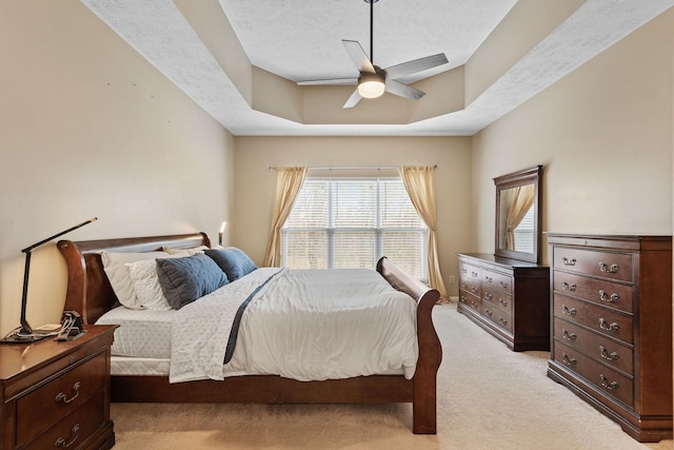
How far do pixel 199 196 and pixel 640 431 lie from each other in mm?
4357

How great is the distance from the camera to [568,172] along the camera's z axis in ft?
11.2

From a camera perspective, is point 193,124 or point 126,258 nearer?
point 126,258

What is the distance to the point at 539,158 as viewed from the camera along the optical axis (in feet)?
12.8

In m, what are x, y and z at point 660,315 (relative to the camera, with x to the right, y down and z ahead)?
(1.89, 0.53, 2.10)

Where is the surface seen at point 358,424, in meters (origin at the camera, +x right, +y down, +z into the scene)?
(0.13, 1.24, 2.24)

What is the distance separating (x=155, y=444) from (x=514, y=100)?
4614mm

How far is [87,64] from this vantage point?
7.96 ft

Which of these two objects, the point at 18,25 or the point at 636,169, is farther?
the point at 636,169

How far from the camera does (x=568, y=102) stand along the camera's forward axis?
340 cm

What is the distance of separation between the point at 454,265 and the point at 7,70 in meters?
5.45

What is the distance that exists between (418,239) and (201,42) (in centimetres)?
414

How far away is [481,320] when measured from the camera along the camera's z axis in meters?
4.32

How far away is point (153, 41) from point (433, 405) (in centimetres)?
330

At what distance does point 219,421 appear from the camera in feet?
7.50

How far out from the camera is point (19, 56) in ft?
6.25

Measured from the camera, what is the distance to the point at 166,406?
247 cm

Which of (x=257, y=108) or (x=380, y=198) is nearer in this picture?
(x=257, y=108)

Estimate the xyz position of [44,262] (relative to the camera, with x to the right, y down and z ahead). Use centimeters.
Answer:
(-172, 22, 212)

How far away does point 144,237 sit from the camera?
304 centimetres

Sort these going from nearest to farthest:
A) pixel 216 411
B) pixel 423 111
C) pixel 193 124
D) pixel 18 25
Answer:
pixel 18 25
pixel 216 411
pixel 193 124
pixel 423 111

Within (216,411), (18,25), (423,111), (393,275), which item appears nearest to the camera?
(18,25)

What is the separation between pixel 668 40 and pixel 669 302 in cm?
170
